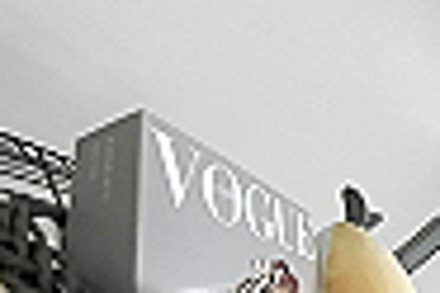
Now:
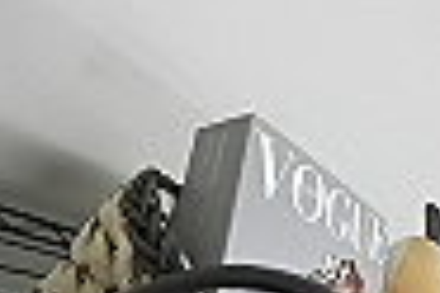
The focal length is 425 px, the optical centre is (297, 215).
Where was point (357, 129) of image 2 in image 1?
[231, 24]
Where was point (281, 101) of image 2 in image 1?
out of view
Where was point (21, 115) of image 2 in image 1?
out of view
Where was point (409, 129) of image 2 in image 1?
[284, 30]
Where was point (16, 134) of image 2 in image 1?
out of view
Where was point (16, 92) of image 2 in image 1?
out of view
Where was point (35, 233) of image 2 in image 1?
out of view
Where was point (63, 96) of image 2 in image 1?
out of view
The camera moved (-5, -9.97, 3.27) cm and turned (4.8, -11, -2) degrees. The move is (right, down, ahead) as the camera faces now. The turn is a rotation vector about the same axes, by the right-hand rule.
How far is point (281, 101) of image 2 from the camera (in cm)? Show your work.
In image 1: out of view, so can't triangulate
Depth ~ 50.2 cm
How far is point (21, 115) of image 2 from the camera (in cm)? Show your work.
In image 1: out of view, so can't triangulate
Depth ~ 38.6 cm
